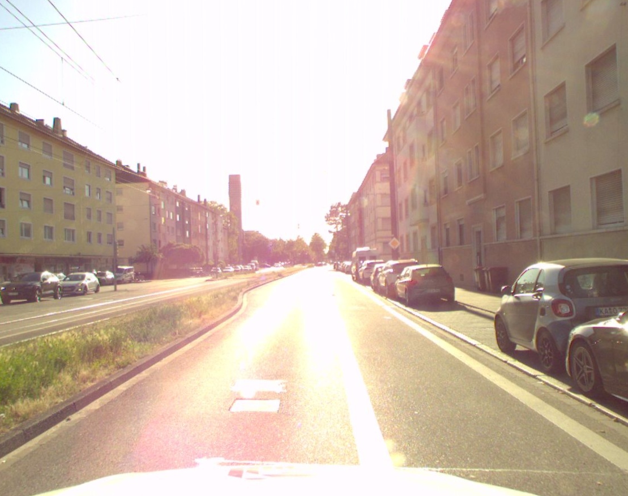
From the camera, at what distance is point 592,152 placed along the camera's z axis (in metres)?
15.9

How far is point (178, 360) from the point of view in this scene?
8516mm

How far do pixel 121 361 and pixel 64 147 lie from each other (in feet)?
185

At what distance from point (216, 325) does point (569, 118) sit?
40.1 ft

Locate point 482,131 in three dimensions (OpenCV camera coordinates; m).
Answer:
(7.39, -5.14, 25.60)

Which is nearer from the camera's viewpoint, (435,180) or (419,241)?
(435,180)

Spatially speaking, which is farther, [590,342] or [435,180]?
[435,180]

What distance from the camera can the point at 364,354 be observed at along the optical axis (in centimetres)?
942

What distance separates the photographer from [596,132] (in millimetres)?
15644

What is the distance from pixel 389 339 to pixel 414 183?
3051 cm

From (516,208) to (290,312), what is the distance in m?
10.3

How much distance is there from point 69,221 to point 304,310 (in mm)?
48625

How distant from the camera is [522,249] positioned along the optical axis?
2148 cm

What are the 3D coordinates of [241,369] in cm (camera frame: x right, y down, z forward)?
(-111, 178, 801)

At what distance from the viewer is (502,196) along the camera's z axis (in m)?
23.6

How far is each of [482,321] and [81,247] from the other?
5649 centimetres

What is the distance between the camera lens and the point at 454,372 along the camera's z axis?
26.3 ft

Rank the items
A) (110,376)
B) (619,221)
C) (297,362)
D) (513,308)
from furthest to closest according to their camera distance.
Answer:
(619,221) → (513,308) → (297,362) → (110,376)

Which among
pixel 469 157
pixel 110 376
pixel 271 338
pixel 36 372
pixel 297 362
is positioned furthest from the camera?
pixel 469 157

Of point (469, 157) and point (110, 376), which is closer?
point (110, 376)

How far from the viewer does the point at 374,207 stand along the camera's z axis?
77.9 metres

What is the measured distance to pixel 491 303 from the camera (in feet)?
59.9

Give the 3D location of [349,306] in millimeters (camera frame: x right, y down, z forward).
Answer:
(1182, 2124, 20281)
